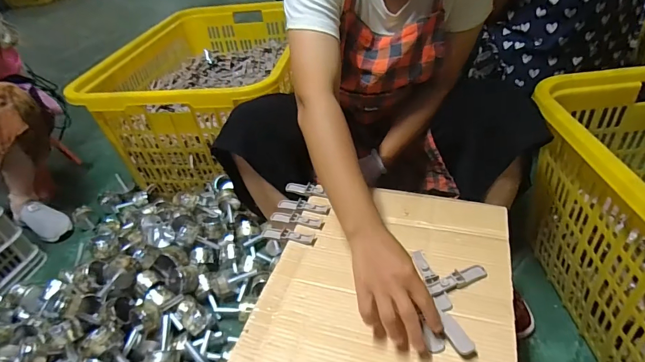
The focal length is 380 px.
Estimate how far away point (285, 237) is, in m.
0.637
